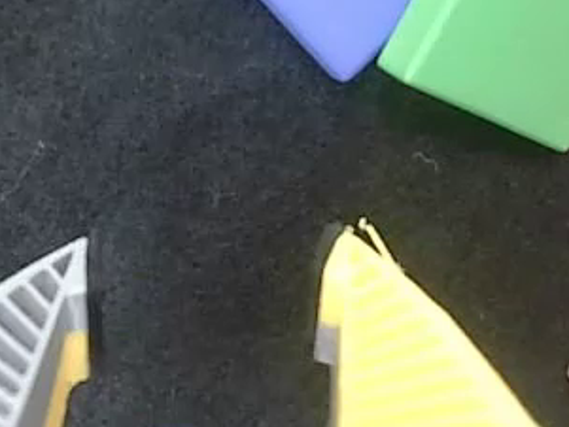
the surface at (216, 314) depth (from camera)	148 millimetres
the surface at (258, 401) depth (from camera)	154 millimetres
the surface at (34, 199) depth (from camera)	137 millimetres
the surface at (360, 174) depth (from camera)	145 millimetres
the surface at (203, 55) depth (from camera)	135 millimetres
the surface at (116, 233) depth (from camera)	141 millimetres
